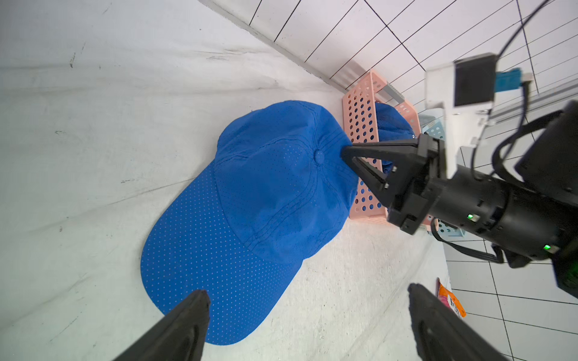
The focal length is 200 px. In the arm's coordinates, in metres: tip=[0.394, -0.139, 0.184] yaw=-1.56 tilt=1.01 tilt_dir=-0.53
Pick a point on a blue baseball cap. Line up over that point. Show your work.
Blue baseball cap: at (217, 254)
Where the gripper would land: (203, 276)
Gap right in the image ≈ 0.010 m
Gap up in the image ≈ 0.019 m
Image right, in the arm's axes = (cos(yaw), sin(yaw)) = (cos(-1.56), sin(-1.56)) = (0.011, -1.000)
Image up, in the arm's axes = (-sin(yaw), cos(yaw)) = (1.000, 0.011)
Move = gap right * image right + gap up * image up = 0.010 * (0.011, -1.000) + 0.019 * (1.000, 0.011) = (0.019, -0.010) m
Target = tip + move = (0.394, -0.139) + (0.019, -0.010) = (0.413, -0.149) m
Distance to move = sqrt(0.019^2 + (-0.010)^2) = 0.021 m
Lined up before the move (within 0.02 m)? 0.021 >= 0.02, so no
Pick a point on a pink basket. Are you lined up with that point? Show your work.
Pink basket: at (360, 123)
Where the gripper would land: (203, 276)
Gap right in the image ≈ 0.244 m
Gap up in the image ≈ 0.252 m
Image right, in the arm's axes = (cos(yaw), sin(yaw)) = (cos(-1.56), sin(-1.56)) = (0.011, -1.000)
Image up, in the arm's axes = (-sin(yaw), cos(yaw)) = (1.000, 0.011)
Move = gap right * image right + gap up * image up = 0.244 * (0.011, -1.000) + 0.252 * (1.000, 0.011) = (0.255, -0.241) m
Target = tip + move = (0.394, -0.139) + (0.255, -0.241) = (0.649, -0.380) m
Distance to move = sqrt(0.255^2 + (-0.241)^2) = 0.351 m
Lined up (within 0.02 m)? 0.351 >= 0.02, so no
